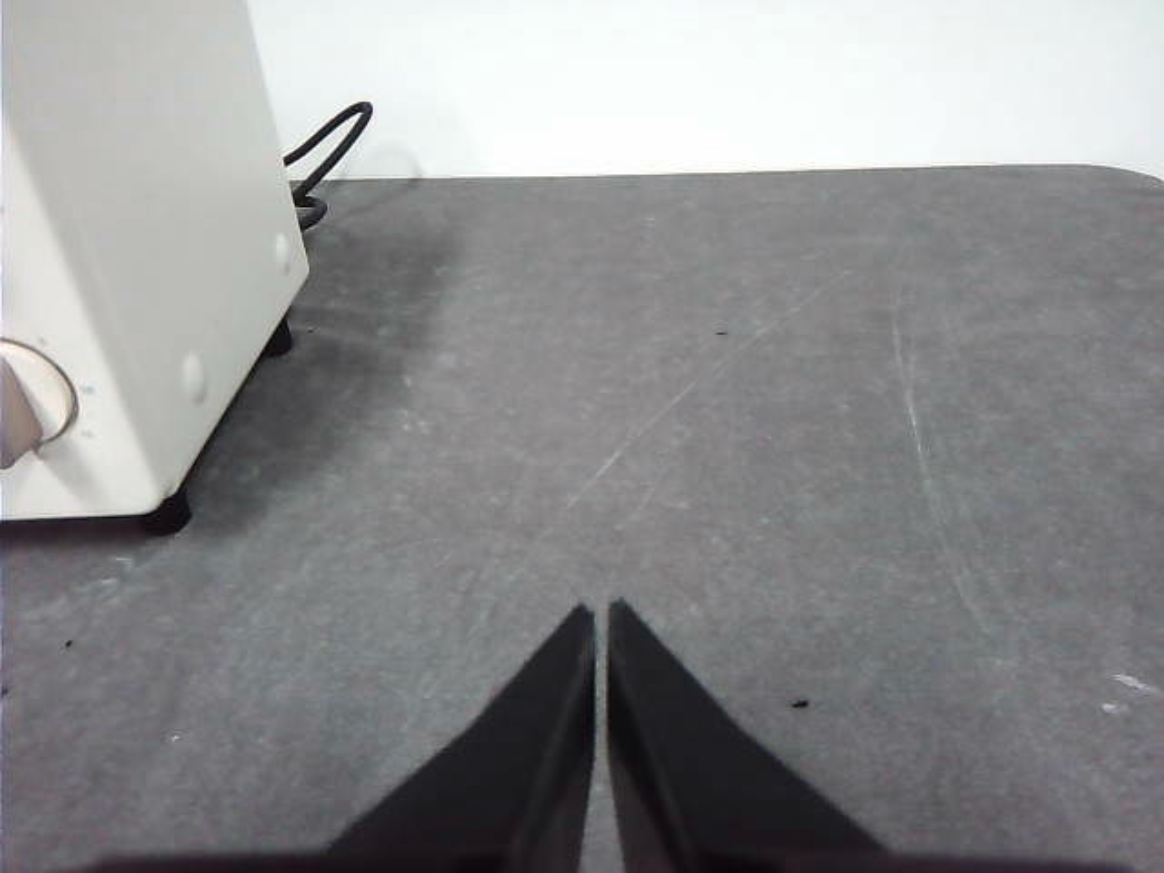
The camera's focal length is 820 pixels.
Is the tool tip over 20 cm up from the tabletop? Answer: no
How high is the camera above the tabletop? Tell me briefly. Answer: The camera is 21.0 cm above the tabletop.
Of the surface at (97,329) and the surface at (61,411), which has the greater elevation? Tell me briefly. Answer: Of the surface at (97,329) and the surface at (61,411), the surface at (97,329) is higher.
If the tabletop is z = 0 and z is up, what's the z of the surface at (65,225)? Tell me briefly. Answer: Relative to the tabletop, the height of the surface at (65,225) is 13.0 cm.
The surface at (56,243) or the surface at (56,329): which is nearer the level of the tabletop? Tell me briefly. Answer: Of the surface at (56,243) and the surface at (56,329), the surface at (56,329) is lower.
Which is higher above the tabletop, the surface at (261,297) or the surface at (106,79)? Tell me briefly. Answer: The one that's higher is the surface at (106,79).
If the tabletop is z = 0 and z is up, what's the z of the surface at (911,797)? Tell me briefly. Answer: The surface at (911,797) is 0.0 cm above the tabletop.
